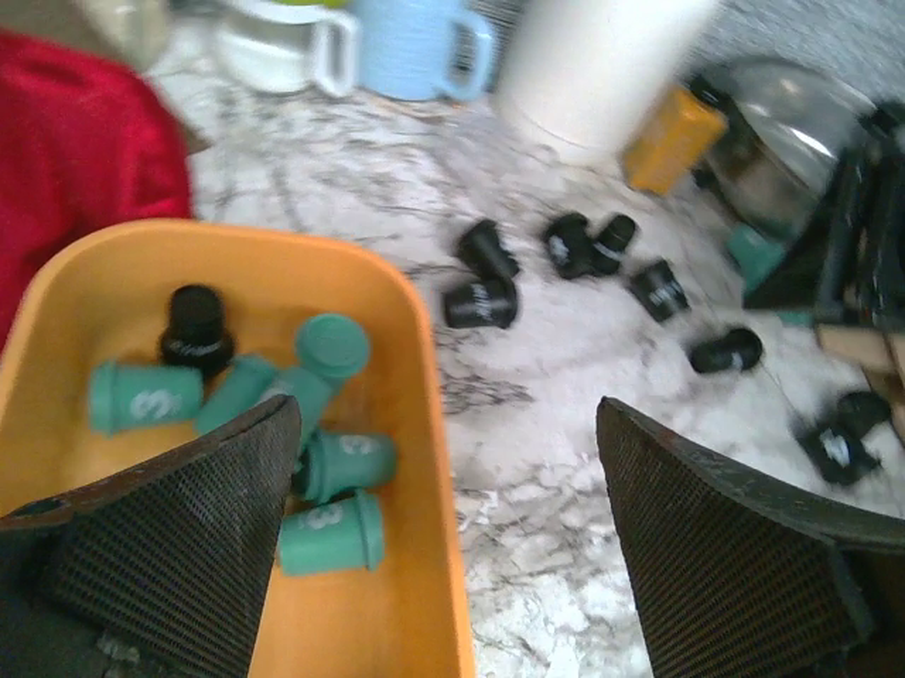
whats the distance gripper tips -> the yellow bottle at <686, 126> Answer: 40.2cm
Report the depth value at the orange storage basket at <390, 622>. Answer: 24.4cm
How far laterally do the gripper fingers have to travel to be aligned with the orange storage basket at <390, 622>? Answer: 2.1cm left
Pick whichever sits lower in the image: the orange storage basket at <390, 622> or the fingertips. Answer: the orange storage basket at <390, 622>
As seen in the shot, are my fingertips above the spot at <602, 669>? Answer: yes
